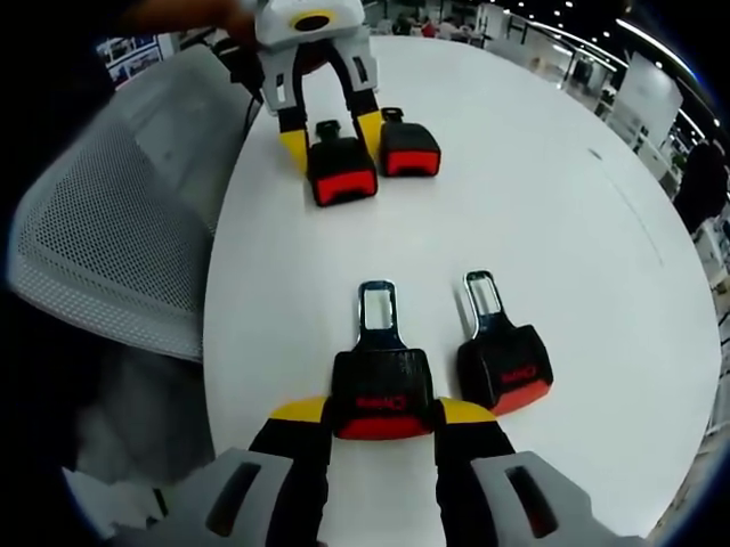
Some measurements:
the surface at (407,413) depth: 3.9 inches.
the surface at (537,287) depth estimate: 6.2 inches.
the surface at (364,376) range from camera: 4.4 inches.
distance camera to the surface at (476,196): 7.8 inches.
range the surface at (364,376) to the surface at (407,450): 2.2 inches.
